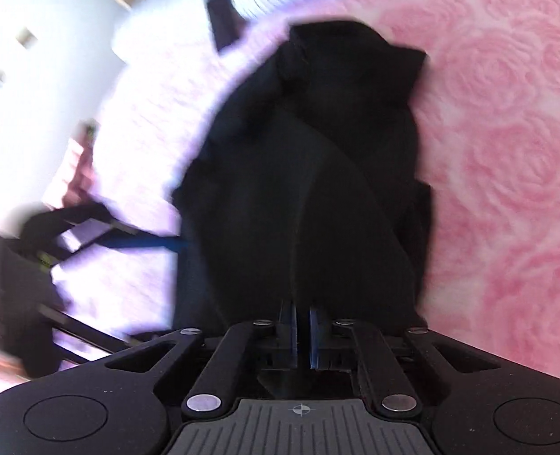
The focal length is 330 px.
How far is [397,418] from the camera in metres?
0.052

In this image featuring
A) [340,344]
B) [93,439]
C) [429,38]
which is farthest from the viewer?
[429,38]

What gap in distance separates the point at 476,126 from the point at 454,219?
10.2 cm

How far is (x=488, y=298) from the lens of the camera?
0.737 ft

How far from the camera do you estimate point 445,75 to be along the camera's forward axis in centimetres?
31.6

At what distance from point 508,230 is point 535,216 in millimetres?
29

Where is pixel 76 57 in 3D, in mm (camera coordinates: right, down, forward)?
(-1037, -845, 1281)

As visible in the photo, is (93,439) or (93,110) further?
(93,110)

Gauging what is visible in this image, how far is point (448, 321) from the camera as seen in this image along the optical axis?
24.1cm

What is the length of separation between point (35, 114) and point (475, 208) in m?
1.741

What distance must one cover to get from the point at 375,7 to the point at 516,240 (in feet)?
1.333

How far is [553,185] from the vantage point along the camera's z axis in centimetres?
21.4

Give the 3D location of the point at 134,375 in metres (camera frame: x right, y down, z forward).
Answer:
(-0.033, 0.033, 0.064)

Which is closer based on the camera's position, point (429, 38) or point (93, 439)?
point (93, 439)

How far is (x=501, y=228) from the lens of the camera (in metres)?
0.233

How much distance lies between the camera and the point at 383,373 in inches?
2.56

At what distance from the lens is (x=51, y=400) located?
50 mm

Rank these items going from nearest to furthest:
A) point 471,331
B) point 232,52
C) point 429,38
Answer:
1. point 471,331
2. point 429,38
3. point 232,52

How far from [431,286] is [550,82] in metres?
0.252

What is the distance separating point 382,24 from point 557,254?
38.7 cm

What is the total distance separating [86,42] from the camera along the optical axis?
1288 mm

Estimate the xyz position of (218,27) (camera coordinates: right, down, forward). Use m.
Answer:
(-0.143, -0.442, 0.634)
